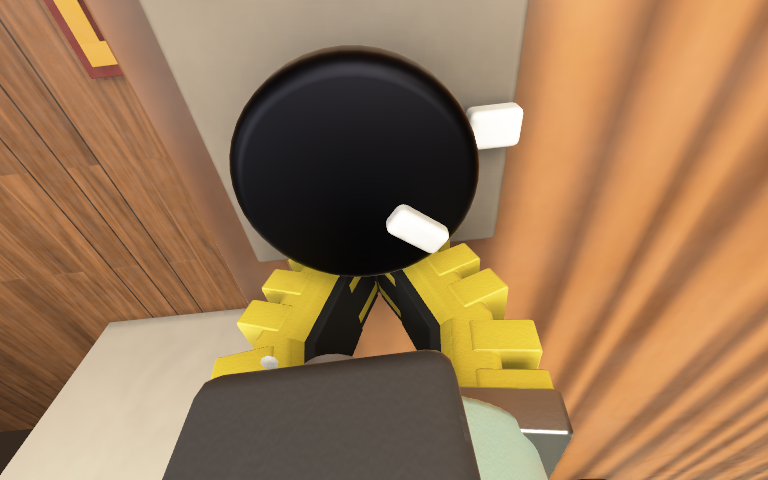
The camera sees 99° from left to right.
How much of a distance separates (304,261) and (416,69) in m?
0.055

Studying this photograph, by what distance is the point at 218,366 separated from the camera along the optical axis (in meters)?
0.086

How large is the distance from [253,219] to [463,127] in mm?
54

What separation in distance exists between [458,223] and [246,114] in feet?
0.182

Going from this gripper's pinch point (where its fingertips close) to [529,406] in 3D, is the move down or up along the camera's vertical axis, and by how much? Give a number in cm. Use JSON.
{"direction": "down", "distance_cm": 2.1}

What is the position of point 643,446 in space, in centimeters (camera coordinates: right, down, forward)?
(26.0, 20.7, 33.2)

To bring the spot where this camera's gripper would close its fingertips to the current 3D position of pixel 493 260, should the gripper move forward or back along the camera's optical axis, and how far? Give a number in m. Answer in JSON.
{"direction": "forward", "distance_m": 0.030}

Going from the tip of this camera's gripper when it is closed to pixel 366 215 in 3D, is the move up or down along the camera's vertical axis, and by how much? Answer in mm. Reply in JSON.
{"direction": "up", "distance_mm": 19}

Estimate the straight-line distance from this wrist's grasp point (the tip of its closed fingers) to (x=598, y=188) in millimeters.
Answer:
98

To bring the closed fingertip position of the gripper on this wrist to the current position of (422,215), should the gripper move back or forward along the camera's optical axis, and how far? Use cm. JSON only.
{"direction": "back", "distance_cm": 4.7}

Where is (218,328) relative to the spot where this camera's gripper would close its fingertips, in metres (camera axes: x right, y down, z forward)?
(-0.800, 0.417, 1.484)

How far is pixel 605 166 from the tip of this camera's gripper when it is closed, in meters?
0.099

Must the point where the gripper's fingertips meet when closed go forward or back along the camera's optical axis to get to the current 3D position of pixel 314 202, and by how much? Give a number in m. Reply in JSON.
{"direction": "back", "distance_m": 0.050}

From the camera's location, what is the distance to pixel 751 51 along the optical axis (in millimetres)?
107

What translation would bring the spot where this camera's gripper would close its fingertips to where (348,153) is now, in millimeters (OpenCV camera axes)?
(-4, -32, -57)

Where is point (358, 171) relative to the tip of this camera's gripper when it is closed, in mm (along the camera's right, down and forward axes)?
(-2, -28, -54)

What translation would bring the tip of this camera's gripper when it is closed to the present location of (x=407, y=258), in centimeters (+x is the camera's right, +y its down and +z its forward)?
(1.0, -0.7, -3.6)

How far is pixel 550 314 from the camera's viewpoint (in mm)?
188

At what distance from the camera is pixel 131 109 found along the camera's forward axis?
1.069 metres

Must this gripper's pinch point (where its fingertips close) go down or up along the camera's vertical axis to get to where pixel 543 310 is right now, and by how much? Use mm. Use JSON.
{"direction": "down", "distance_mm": 27}
